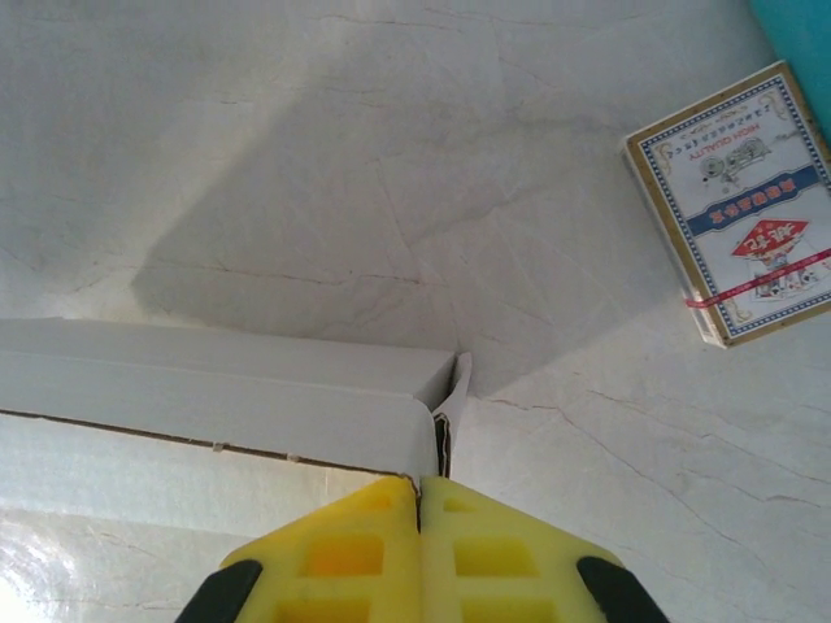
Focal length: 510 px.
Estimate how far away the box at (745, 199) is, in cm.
18.5
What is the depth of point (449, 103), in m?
0.222
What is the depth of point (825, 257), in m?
0.180
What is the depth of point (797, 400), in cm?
20.2
